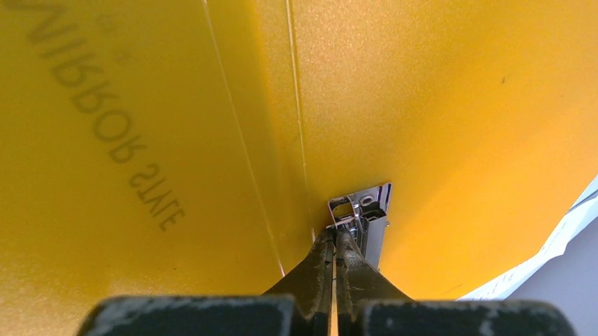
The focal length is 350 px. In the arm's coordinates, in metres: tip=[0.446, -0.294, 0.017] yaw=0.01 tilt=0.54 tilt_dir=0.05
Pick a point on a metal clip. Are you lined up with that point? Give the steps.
Metal clip: at (358, 208)
Spot straight below the gripper: (335, 237)
Gap right in the image ≈ 0.008 m
Gap up in the image ≈ 0.018 m
Image right, in the arm's axes = (cos(yaw), sin(yaw)) = (cos(0.01), sin(0.01)) = (1.000, 0.010)
Image up, in the arm's axes = (-sin(yaw), cos(yaw)) = (-0.010, 1.000)
Move = gap right * image right + gap up * image up = 0.008 * (1.000, 0.010) + 0.018 * (-0.010, 1.000) = (0.008, 0.018) m
Target = tip + move = (0.446, -0.294) + (0.008, 0.018) = (0.454, -0.276) m
Distance to move = sqrt(0.008^2 + 0.018^2) = 0.01970 m
Lined up (within 0.02 m)? 0.01970 < 0.02, so yes
